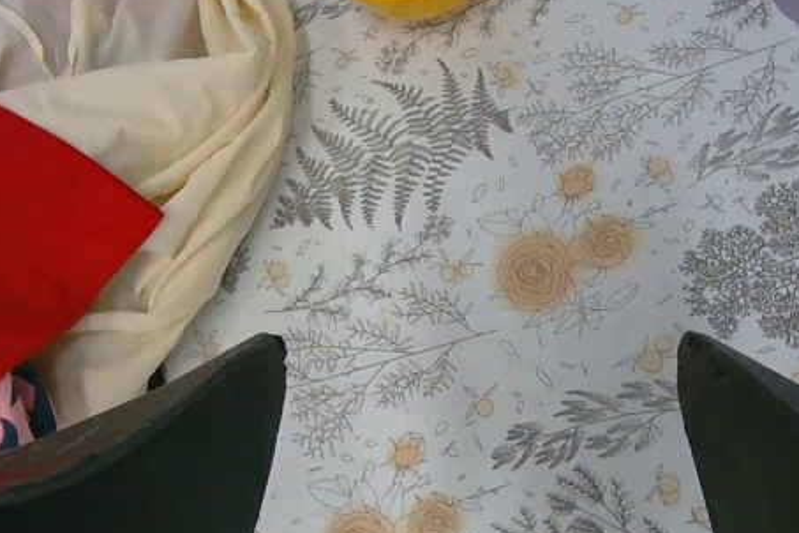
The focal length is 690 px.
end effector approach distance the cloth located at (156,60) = 24cm
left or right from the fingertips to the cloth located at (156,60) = Left
